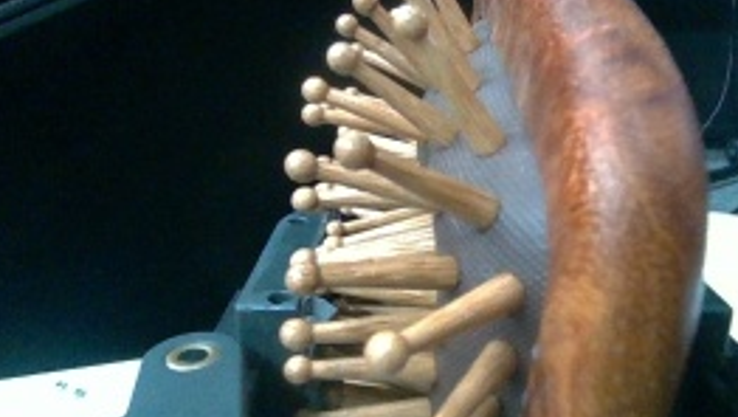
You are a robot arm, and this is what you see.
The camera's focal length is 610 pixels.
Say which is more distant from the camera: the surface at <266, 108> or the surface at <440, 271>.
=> The surface at <266, 108>.
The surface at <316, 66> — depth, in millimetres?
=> About 1259 millimetres.
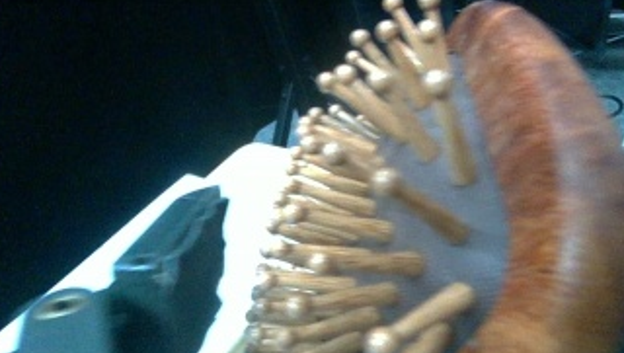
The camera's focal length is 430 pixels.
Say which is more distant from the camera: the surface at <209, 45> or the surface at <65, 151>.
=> The surface at <209, 45>.
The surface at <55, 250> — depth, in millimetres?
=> About 1052 millimetres.
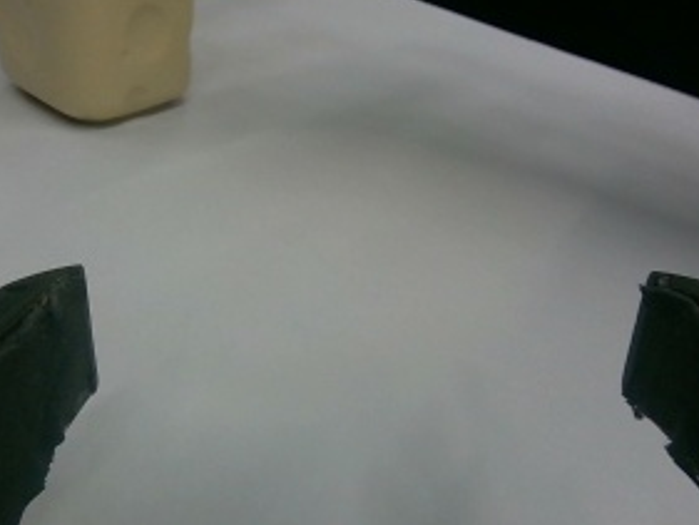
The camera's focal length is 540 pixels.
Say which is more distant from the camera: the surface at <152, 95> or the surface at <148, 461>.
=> The surface at <152, 95>.
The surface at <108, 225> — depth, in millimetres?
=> About 218 millimetres.
